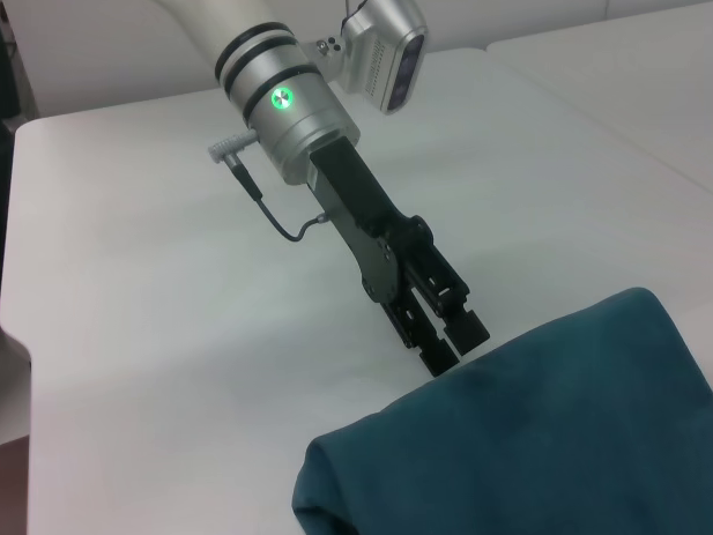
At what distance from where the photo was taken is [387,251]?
387 millimetres

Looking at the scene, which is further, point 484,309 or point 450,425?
point 484,309

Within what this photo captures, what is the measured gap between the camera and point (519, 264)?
1.830 feet

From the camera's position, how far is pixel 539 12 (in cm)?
99.6

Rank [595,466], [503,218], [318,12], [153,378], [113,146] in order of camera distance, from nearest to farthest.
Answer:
[595,466], [153,378], [503,218], [113,146], [318,12]

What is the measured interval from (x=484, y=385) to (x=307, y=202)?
0.312m

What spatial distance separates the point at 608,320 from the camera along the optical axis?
417 millimetres

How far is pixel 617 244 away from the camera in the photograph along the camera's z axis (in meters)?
0.571

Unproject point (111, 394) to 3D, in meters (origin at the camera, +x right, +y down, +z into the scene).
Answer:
(-0.163, 0.084, 0.469)

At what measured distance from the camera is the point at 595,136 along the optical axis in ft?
2.393

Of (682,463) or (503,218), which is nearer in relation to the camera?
(682,463)

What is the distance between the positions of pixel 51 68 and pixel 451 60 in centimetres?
50.0

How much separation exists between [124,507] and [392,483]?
0.522 feet

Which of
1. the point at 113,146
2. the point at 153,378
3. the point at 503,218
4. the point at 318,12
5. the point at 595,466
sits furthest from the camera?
the point at 318,12

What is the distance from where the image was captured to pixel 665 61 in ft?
2.907

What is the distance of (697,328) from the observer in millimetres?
484

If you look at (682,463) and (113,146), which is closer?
(682,463)

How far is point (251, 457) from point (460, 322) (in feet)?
0.501

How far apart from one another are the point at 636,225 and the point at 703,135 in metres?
0.198

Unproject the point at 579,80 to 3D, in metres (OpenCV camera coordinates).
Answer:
(0.270, -0.227, 0.854)

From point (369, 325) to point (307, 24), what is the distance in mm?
540

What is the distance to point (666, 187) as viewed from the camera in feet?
2.096

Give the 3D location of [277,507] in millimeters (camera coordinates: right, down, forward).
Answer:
(-44, 133, 391)
